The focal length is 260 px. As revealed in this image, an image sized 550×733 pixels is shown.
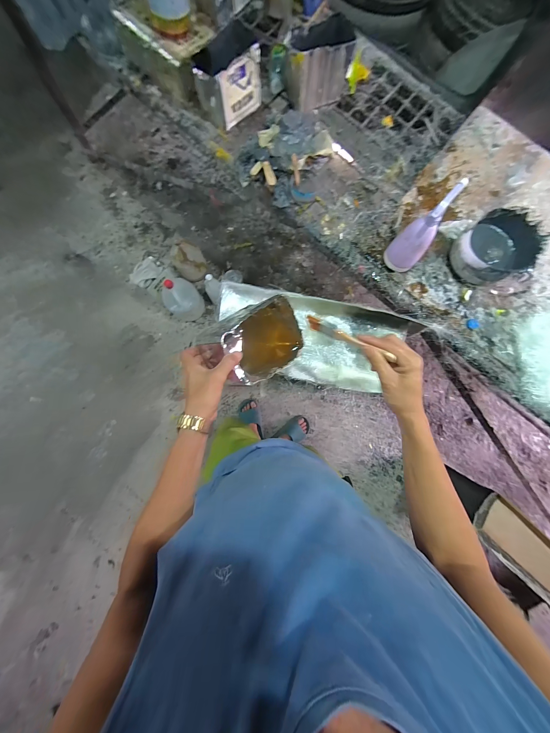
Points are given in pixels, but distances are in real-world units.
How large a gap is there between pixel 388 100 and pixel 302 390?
3.742ft

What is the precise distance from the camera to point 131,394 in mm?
1409

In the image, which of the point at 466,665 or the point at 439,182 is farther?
the point at 439,182

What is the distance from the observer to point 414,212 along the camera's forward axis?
743mm

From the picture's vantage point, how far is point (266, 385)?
1.427 m

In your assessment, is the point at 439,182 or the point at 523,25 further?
the point at 523,25

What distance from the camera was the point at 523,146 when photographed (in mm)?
735

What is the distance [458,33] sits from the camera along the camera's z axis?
3.763 ft

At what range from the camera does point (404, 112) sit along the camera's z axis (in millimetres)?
776

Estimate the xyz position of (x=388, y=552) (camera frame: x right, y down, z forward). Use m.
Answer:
(0.123, 0.202, 0.281)

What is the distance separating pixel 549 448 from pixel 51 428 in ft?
8.676

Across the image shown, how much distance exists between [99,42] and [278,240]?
0.922 m

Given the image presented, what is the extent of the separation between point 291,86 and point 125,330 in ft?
4.130

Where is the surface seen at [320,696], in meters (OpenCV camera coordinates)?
(0.027, 0.195, 0.152)

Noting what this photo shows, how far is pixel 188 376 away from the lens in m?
0.394

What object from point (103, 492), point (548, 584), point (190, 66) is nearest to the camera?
point (190, 66)

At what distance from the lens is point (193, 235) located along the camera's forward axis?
1.479 meters

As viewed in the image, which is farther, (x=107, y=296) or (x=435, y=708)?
(x=107, y=296)

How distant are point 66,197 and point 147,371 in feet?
3.704

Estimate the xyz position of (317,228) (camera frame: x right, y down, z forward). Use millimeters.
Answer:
(123, -397, 743)

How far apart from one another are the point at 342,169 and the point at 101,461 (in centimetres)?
166.1

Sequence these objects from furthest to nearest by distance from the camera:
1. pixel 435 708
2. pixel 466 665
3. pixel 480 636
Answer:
pixel 480 636 > pixel 466 665 > pixel 435 708

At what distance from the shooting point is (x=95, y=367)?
1.403 meters
